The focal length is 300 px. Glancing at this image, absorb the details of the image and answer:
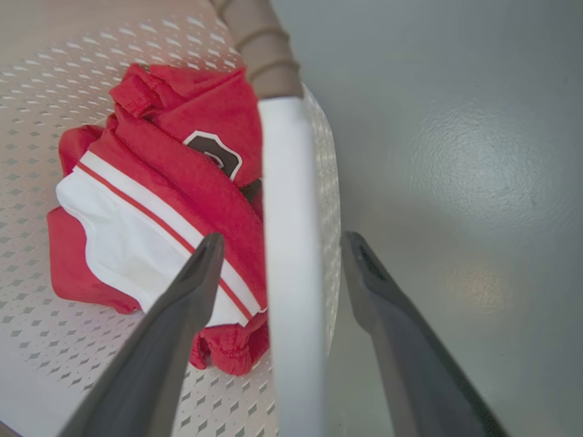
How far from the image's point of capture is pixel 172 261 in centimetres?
15.9

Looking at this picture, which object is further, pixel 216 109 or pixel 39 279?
pixel 39 279

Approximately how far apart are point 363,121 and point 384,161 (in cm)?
2.9

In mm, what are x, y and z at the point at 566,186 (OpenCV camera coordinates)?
(152, -18, 168)

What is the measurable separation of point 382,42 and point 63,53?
186mm

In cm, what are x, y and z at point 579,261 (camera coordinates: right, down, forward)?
(16.4, 2.4, 17.3)

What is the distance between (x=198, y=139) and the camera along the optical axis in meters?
0.168

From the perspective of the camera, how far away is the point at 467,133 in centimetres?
17.8

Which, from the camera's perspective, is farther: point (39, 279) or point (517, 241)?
point (39, 279)

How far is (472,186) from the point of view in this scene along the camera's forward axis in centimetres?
18.2

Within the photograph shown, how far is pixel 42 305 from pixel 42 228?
6.5 centimetres

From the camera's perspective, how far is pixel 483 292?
19.1 centimetres

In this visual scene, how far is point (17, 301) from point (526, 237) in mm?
363

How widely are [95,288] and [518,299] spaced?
0.290 m

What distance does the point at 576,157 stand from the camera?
0.164 meters

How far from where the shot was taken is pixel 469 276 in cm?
19.2

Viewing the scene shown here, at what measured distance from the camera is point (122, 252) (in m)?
0.174

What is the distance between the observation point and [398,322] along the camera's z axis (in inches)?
2.85

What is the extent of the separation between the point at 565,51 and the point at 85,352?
362 millimetres

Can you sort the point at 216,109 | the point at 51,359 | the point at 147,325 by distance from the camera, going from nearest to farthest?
the point at 147,325
the point at 216,109
the point at 51,359

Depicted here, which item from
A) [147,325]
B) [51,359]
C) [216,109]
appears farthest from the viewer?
[51,359]

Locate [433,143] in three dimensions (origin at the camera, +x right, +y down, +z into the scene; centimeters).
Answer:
(8.6, -4.5, 18.4)

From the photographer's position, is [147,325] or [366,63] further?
[366,63]
